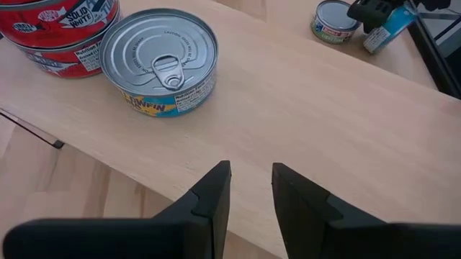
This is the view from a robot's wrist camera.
Please say whether the red-labelled tin near (68, 62) appears left or right of the pale pull-tab tin near (170, 75) in the photo.
left
Would a finger opening of 0.04 m be wide enough for the pale pull-tab tin near (170, 75)? Write 1 for yes and 0 for no.
1
